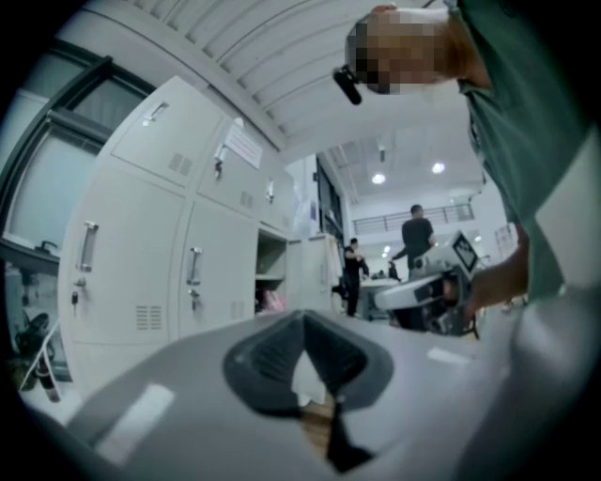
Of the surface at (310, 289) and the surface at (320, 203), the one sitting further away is the surface at (320, 203).
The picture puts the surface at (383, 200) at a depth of 18.7 feet.
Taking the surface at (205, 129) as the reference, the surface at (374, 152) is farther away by 12.1 feet.
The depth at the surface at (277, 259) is 2.8 feet.
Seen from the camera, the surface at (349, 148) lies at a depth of 13.2 feet.
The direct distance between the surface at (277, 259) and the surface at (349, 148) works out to 15.8 feet.
